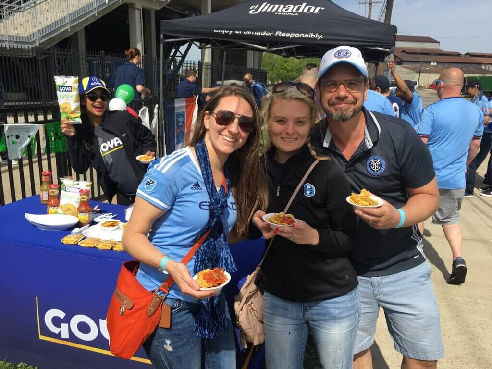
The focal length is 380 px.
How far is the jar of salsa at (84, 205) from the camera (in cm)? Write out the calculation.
Endpoints: (84, 189), (84, 226)
Actual span ≈ 27.1 cm
Span in pixels = 226 - 189 = 37 px
Distance = focal length · actual span / span in pixels = 380 · 27.1 / 37 = 278.3 cm
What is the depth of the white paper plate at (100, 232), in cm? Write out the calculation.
Endpoints: (82, 231), (121, 236)
Actual span ≈ 27.5 cm
Span in pixels = √((121 - 82)² + (236 - 231)²) = 39 px
Distance = focal length · actual span / span in pixels = 380 · 27.5 / 39 = 267.9 cm
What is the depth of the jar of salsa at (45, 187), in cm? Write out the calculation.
Endpoints: (47, 170), (43, 204)
Actual span ≈ 26.8 cm
Span in pixels = √((47 - 43)² + (204 - 170)²) = 34 px
Distance = focal length · actual span / span in pixels = 380 · 26.8 / 34 = 299.5 cm
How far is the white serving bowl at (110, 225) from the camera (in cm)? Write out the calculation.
Endpoints: (99, 224), (120, 223)
Actual span ≈ 15.2 cm
Span in pixels = √((120 - 99)² + (224 - 223)²) = 21 px
Distance = focal length · actual span / span in pixels = 380 · 15.2 / 21 = 275.0 cm
